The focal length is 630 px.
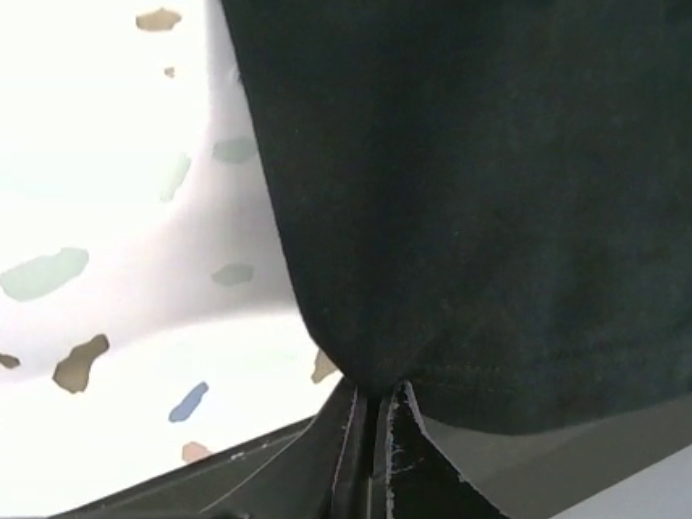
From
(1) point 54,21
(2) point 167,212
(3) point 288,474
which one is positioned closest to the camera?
(3) point 288,474

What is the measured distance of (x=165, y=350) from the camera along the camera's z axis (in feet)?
0.608

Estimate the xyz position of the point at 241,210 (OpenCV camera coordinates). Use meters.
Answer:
(-0.028, -0.013, 0.176)

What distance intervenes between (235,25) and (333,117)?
0.109 ft

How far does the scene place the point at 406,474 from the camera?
86 millimetres

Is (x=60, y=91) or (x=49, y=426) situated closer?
(x=60, y=91)

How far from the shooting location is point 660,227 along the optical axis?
21.4cm

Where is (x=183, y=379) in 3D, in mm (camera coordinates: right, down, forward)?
(-48, 36, 191)

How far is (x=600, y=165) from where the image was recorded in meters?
0.202

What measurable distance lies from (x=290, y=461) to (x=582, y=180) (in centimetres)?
14.9

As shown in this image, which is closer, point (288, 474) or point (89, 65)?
point (288, 474)

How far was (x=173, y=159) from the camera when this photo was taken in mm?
163

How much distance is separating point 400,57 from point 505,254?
0.227ft

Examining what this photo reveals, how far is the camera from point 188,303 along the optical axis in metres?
0.182

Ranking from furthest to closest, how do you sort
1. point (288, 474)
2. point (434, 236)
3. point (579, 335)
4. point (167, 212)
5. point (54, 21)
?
point (579, 335)
point (434, 236)
point (167, 212)
point (54, 21)
point (288, 474)

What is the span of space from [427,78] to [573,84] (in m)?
0.049

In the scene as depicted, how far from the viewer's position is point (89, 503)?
0.647 feet

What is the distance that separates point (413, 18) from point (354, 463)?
120mm

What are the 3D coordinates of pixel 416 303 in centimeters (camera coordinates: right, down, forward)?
(2.1, 1.3, 19.0)

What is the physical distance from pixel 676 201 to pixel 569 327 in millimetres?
60

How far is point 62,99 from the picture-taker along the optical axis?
0.149 metres

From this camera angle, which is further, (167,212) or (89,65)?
(167,212)

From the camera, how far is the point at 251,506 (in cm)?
7.6
